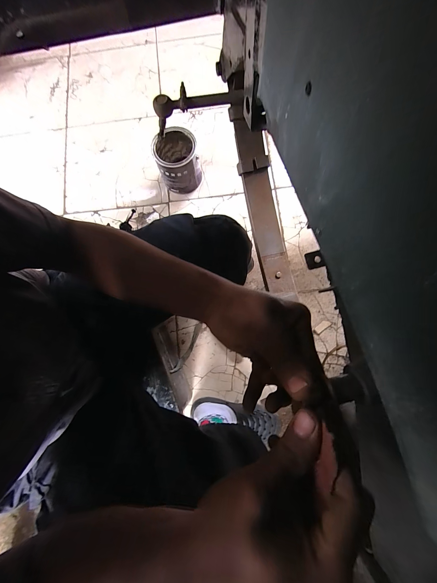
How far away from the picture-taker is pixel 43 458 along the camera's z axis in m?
0.364

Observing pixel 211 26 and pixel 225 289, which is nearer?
pixel 225 289

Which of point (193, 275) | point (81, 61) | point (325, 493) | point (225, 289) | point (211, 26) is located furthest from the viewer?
point (81, 61)

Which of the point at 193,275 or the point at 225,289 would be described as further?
the point at 193,275

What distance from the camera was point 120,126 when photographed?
95.6 cm

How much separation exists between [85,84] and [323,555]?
1.415 metres

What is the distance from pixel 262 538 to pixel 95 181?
1081 mm

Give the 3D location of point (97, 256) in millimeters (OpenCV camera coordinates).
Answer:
(-150, -43, 296)

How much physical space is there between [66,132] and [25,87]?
0.279 m

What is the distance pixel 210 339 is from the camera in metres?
0.790

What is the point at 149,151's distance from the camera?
0.930 meters

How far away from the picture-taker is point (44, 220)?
0.284 m

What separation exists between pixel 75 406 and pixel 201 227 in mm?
338

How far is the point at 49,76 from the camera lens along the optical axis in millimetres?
977

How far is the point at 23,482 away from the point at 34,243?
1.226 ft

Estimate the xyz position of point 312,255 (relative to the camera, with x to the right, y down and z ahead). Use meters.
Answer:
(0.101, -0.039, 0.258)

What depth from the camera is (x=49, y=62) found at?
0.979 metres

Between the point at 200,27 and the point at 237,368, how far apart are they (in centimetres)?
127.0

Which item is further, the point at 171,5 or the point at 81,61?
the point at 81,61

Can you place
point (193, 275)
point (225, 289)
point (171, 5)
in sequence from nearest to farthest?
point (225, 289) < point (193, 275) < point (171, 5)

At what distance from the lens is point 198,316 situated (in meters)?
0.264

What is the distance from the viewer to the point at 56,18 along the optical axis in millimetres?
411

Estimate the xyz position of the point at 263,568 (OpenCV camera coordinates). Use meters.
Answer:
(0.024, 0.150, 0.130)
